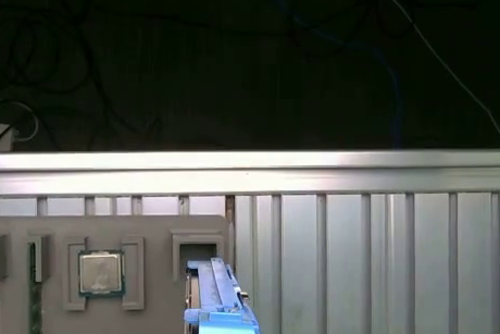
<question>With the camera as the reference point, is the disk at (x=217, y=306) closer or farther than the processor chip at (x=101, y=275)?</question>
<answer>closer</answer>
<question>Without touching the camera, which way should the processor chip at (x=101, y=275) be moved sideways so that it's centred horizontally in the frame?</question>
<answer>right</answer>
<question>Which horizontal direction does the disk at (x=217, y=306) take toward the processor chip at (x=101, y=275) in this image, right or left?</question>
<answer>left</answer>
